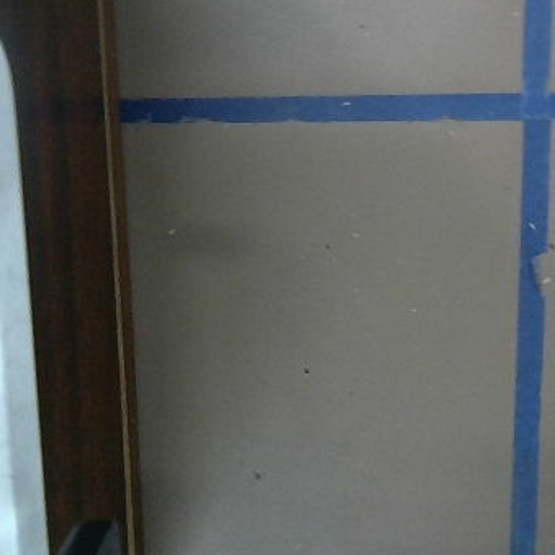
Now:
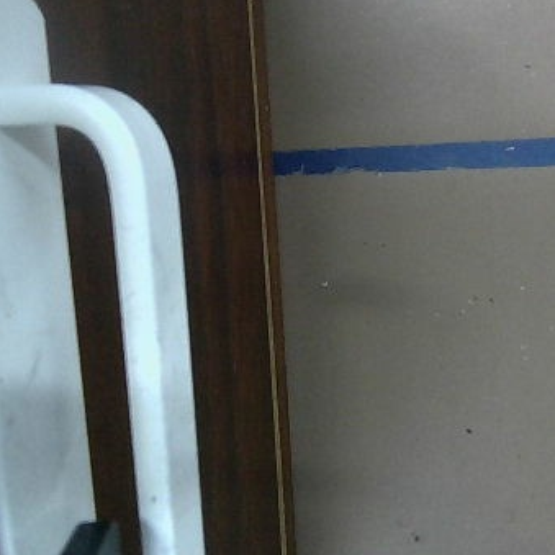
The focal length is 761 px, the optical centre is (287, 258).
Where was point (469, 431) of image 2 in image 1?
[306, 371]
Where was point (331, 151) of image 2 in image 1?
[178, 101]
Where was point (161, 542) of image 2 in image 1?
out of view
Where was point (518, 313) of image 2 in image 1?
[351, 259]
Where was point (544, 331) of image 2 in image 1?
[374, 275]
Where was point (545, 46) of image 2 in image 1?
[378, 8]
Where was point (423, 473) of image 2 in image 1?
[263, 414]
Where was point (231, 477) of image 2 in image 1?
[73, 416]
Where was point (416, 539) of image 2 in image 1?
[256, 477]
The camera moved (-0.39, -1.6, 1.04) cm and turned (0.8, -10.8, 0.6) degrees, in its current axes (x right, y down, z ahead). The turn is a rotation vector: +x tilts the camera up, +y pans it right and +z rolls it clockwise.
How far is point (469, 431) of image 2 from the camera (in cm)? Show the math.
Match in image 1: (306, 371)
Lens distortion: small
Corrected for the turn = (306, 371) rotated by (-0.8, 10.8, -0.6) degrees = (453, 384)
Parallax in y = 384 - 431 = -47 px
Pixels from centre = 384 - 258 = 126 px
Depth = (focal length · move down - pixels from centre · move ahead) / parallax = (761 · (-1.6) - 126 · 1.04) / (-47) = (-1217.6 - 131.04) / (-47) = -1348.64 / (-47) = 28.7 cm
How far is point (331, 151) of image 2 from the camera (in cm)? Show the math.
Match in image 1: (178, 101)
Lens distortion: small
Corrected for the turn = (178, 101) rotated by (-0.8, 10.8, -0.6) degrees = (321, 114)
Parallax in y = 114 - 151 = -37 px
Pixels from centre = 114 - 258 = -144 px
Depth = (focal length · move down - pixels from centre · move ahead) / parallax = (761 · (-1.6) - (-144) · 1.04) / (-37) = (-1217.6 - (-149.76)) / (-37) = -1067.84 / (-37) = 28.9 cm
